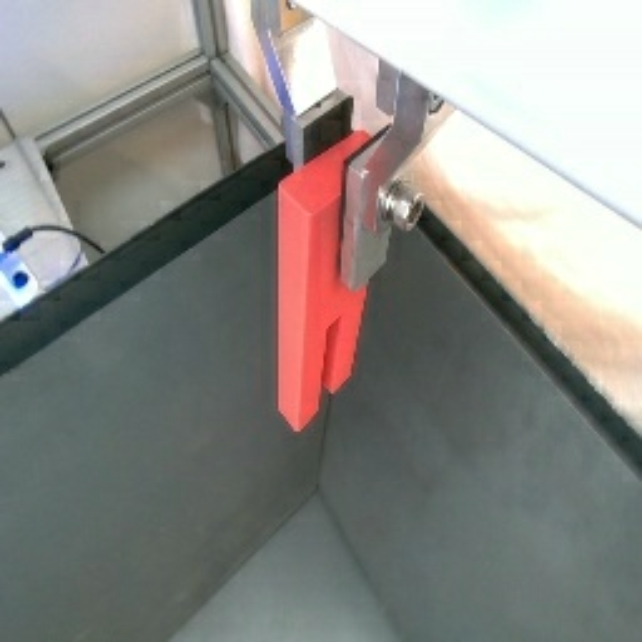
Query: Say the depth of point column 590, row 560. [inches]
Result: It's 10.3 in away.
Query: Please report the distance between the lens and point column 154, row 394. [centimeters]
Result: 30.0 cm from the camera.
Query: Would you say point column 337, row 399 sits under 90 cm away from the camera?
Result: Yes.
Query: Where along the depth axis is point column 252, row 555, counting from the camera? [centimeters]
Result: Roughly 36.1 cm.
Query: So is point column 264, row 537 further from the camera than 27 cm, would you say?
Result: Yes.
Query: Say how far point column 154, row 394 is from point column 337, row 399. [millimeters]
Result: About 162 mm, straight-line.
